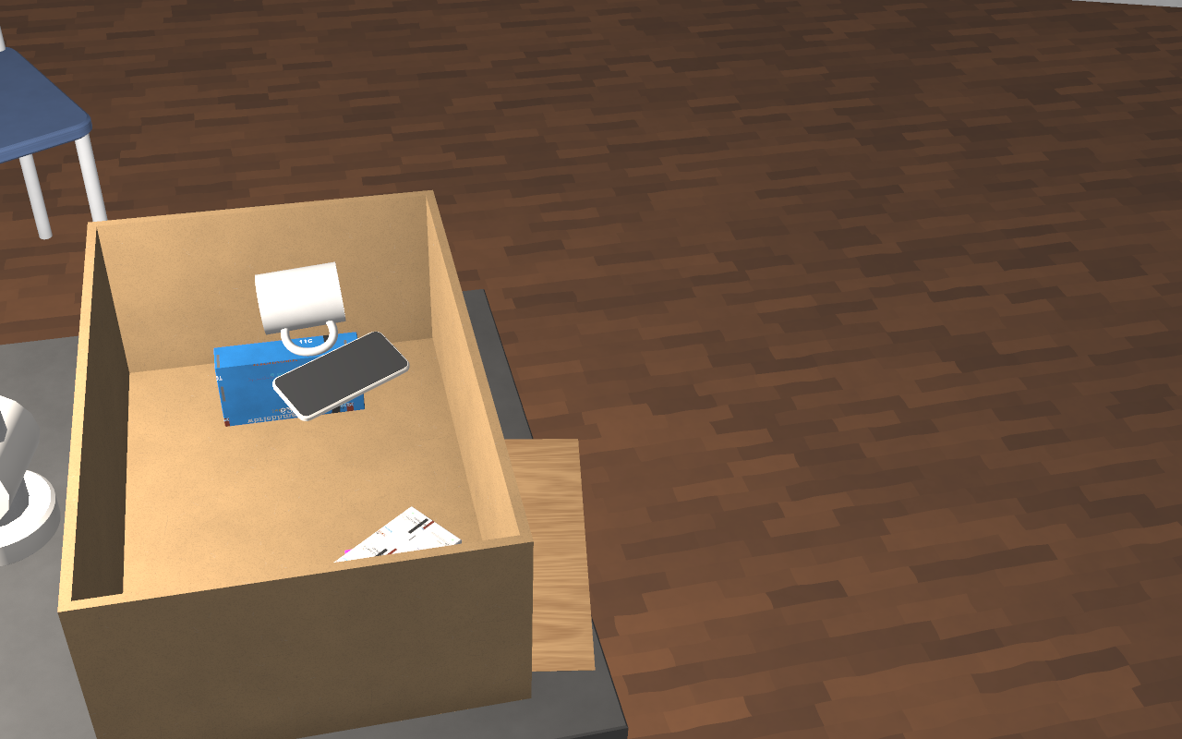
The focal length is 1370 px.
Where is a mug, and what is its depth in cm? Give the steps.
Position in the image: (301, 303)
Edges: (295, 269), (309, 355)
Size in the image = sqrt((309 - 295)**2 + (355 - 269)**2) = 87 px
Physical size ~ 10.2 cm
Distance = focal length * physical size / size in the image = 1370 * 10.2 / 87 = 160.6 cm
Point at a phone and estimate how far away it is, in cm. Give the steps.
Position in the image: (340, 375)
Edges: (286, 402), (395, 347)
Size in the image = sqrt((395 - 286)**2 + (402 - 347)**2) = 122 px
Physical size ~ 14.5 cm
Distance = focal length * physical size / size in the image = 1370 * 14.5 / 122 = 162.8 cm
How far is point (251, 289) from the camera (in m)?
1.678
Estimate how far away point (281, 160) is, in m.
3.419
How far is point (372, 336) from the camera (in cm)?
162.0
